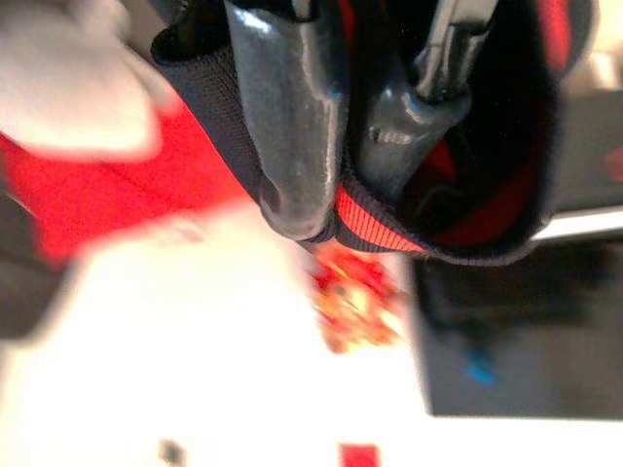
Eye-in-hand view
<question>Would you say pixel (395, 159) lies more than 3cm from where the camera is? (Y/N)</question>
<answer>Y</answer>
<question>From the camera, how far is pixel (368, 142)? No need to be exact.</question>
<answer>6cm or so.</answer>
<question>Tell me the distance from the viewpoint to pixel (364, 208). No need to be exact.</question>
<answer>Roughly 7cm from the viewpoint.</answer>
